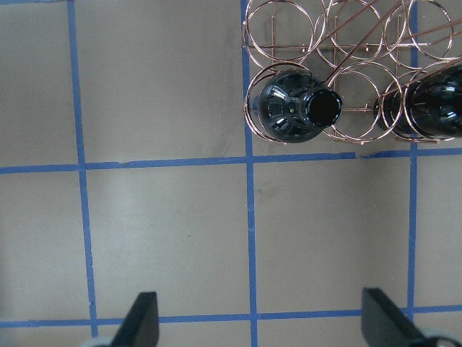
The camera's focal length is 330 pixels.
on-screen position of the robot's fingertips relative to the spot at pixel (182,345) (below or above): above
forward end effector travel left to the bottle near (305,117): 3.2 in
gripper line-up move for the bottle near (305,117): 1.5 in to the right, 3.6 in up
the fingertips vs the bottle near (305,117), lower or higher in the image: lower
